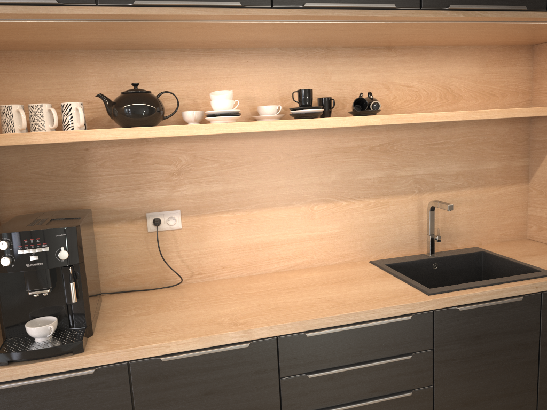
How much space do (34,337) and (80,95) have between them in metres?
0.96

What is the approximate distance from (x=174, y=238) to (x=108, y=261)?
0.30m

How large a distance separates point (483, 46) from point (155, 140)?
168cm

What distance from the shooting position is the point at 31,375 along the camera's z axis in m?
1.46

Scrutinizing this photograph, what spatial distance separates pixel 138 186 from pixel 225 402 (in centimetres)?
95

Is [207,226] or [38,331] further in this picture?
[207,226]

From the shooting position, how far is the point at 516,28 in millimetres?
1950

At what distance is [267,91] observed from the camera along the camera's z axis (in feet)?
6.96

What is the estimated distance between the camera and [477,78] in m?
2.39

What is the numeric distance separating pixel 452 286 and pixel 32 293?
5.07ft

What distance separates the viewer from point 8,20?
1375 mm

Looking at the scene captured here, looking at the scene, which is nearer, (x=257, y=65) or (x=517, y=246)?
(x=257, y=65)

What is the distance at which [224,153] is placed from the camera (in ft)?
6.92

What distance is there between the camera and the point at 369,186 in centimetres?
232

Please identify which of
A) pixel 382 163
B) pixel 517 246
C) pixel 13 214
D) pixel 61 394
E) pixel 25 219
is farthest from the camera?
pixel 517 246

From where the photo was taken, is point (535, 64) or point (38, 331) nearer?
point (38, 331)

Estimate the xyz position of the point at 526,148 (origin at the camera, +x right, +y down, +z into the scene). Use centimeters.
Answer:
(135, -30, 253)

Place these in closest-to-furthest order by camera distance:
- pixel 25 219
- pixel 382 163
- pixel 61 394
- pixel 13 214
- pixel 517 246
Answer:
pixel 61 394
pixel 25 219
pixel 13 214
pixel 382 163
pixel 517 246

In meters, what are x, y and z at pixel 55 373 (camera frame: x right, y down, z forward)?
(-0.68, 0.53, 1.48)

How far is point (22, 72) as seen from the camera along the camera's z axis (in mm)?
1859

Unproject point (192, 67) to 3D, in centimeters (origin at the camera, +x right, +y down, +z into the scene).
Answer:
(-35, -59, 202)

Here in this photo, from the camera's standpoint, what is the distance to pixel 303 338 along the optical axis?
1680 mm

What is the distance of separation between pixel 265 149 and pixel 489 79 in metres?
1.22
